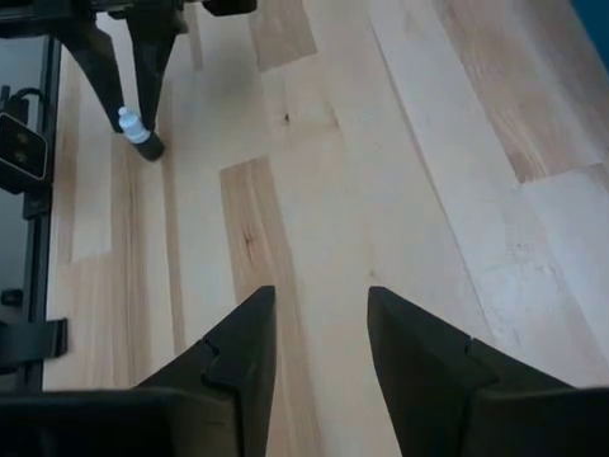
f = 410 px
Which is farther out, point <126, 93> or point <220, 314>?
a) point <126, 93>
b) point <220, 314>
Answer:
a)
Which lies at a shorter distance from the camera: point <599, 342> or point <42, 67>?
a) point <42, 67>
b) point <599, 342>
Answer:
b)
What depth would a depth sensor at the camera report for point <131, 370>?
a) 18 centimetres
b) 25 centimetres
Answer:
b)
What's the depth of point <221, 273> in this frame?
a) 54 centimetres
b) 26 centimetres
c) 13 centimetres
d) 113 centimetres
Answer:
b)
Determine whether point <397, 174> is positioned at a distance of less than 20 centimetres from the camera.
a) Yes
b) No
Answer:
b)
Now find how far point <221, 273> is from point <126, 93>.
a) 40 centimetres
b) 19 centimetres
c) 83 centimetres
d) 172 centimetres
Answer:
b)
